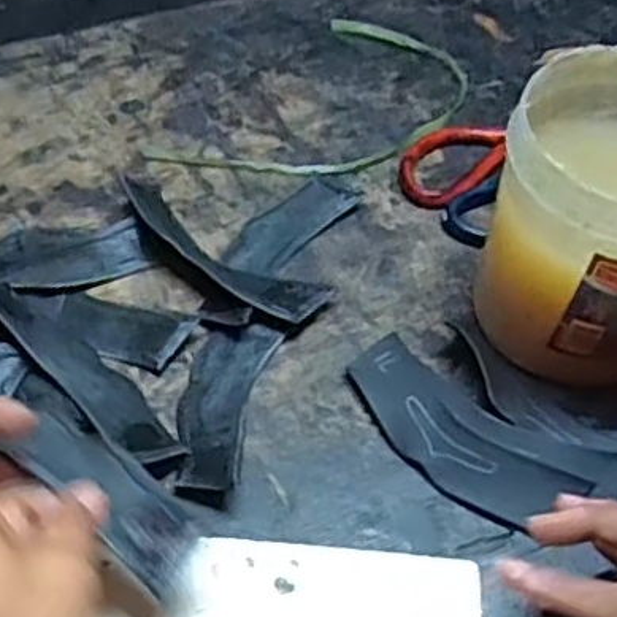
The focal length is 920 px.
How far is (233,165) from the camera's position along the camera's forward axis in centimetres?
59.7

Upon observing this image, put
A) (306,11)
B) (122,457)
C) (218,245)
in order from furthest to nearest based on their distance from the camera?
(306,11)
(218,245)
(122,457)

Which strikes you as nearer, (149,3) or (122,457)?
(122,457)

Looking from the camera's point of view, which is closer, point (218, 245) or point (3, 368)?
point (3, 368)

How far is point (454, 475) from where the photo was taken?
44.6 cm

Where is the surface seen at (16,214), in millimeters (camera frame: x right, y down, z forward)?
(-174, -54, 554)

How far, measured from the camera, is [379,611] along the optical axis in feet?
1.239

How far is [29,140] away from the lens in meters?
0.598

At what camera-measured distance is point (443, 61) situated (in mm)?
681

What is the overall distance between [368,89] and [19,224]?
257 millimetres

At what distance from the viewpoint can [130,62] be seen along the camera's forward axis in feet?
2.161

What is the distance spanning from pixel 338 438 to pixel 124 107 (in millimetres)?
292

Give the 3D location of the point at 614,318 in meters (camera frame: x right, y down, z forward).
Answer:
(0.147, 0.006, 0.449)

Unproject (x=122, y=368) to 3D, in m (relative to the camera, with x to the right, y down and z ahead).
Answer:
(-0.098, 0.033, 0.481)

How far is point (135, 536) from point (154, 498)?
0.060ft

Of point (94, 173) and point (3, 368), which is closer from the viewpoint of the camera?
point (3, 368)

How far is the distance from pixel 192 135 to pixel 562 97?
0.241 metres

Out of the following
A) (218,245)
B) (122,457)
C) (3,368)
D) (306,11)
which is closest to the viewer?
(122,457)

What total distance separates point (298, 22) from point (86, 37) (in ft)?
0.504

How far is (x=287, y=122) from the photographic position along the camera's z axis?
0.624 m

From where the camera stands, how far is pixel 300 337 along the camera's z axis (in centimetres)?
50.4

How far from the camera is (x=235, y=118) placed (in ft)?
2.056

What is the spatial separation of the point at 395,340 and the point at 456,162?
16.0cm
